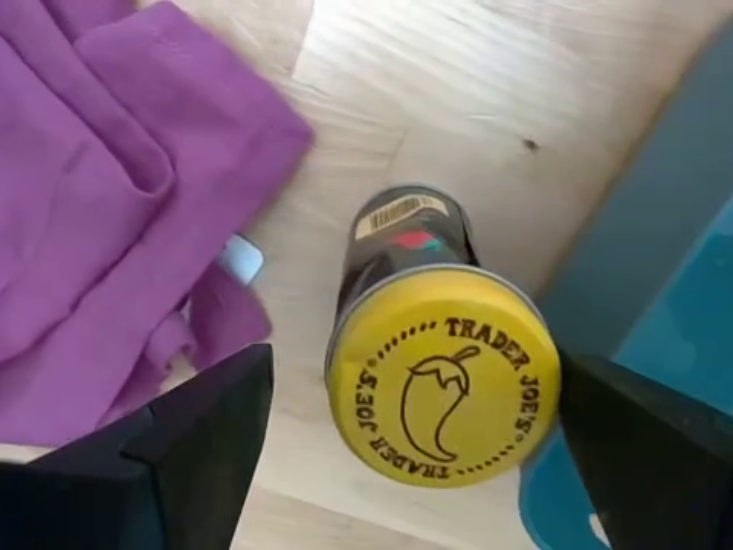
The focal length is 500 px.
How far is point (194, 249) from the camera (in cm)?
17.3
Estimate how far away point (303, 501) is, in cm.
25.4
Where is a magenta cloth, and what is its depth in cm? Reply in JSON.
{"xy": [90, 144], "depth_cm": 15.6}
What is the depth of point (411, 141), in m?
0.187
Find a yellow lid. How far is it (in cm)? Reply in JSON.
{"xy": [443, 381], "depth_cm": 9.9}
